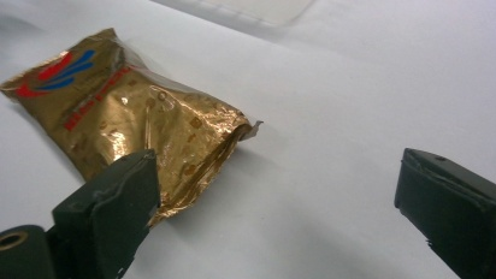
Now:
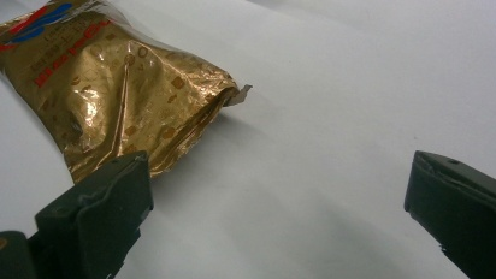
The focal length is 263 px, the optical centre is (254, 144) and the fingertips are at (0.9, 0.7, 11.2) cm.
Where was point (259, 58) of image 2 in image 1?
[266, 91]
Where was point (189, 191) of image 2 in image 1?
[210, 222]
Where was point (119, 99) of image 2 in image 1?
[143, 140]
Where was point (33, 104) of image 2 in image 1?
[63, 146]
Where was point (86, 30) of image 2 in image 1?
[110, 77]
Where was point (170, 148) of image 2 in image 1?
[191, 183]
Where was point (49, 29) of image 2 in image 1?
[79, 79]
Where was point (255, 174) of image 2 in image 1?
[270, 203]
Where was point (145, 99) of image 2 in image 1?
[166, 139]
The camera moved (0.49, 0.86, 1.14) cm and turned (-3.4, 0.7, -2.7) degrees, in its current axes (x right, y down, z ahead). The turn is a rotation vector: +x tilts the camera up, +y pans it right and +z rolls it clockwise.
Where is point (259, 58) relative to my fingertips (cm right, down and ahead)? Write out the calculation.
Match in image 1: (266, 91)
Lens distortion: small
Corrected for the turn = (266, 91) rotated by (3.4, -0.7, 2.7) degrees = (266, 75)
Shift in y = 75 − 58 = 17 px
Pixels from centre = 75 − 144 = -69 px
Depth = (focal length × move down − pixels from centre × move ahead) ÷ shift = (263 × 0.86 − (-69) × 1.14) ÷ 17 = (226.18 − (-78.66)) ÷ 17 = 304.84 ÷ 17 = 17.9 cm
Right of the camera = (x − centre x) × depth ÷ focal length = (259 − 254) × 17.9 ÷ 263 = 0.3 cm
Down from the camera = (y − centre y) × depth ÷ focal length = (58 − 144) × 17.9 ÷ 263 = -5.9 cm
From the fingertips = (right, down, depth) − fingertips = (0.3, -5.9, 17.9) − (0.9, 0.7, 11.2) = (-0.6, -6.6, 6.7) cm
Is that point where the fingertips would close? no
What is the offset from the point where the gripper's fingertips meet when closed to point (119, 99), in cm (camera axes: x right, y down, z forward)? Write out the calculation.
Match in image 1: (143, 140)
Lens distortion: small
Corrected for the turn = (143, 140) rotated by (3.4, -0.7, 2.7) degrees = (140, 119)
Shift in x = 140 − 119 = 21 px
Pixels from centre = 140 − 254 = -114 px
Depth = (focal length × move right − pixels from centre × move ahead) ÷ shift = (263 × 0.49 − (-114) × 1.14) ÷ 21 = (128.87 − (-129.96)) ÷ 21 = 258.83 ÷ 21 = 12.3 cm
Right of the camera = (x − centre x) × depth ÷ focal length = (119 − 254) × 12.3 ÷ 263 = -6.3 cm
Down from the camera = (y − centre y) × depth ÷ focal length = (99 − 144) × 12.3 ÷ 263 = -2.1 cm
From the fingertips = (right, down, depth) − fingertips = (-6.3, -2.1, 12.3) − (0.9, 0.7, 11.2) = (-7.2, -2.8, 1.1) cm
Is that point where the fingertips would close? no
